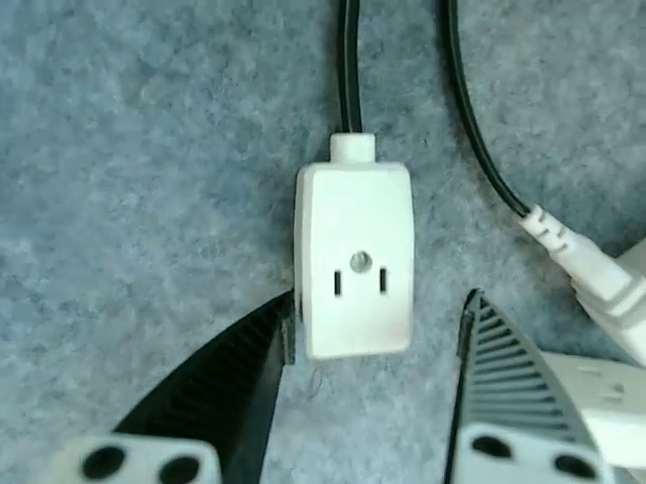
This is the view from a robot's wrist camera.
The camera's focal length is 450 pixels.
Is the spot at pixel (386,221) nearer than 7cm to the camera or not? No
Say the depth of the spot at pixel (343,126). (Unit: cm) The distance between the lens and the spot at pixel (343,126) is 12.5cm.
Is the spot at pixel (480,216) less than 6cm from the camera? No
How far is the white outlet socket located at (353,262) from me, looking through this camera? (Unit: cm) The distance from the camera to the white outlet socket located at (353,262) is 12.0cm.
